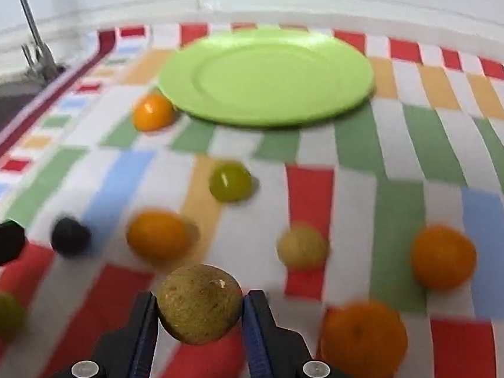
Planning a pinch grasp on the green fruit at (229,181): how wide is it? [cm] Roughly 3.1 centimetres.
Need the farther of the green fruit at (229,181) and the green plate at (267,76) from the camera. The green plate, by depth.
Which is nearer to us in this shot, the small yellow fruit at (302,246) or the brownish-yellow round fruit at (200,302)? The brownish-yellow round fruit sits closer.
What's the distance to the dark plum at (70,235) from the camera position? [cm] It's about 21.8 centimetres away.
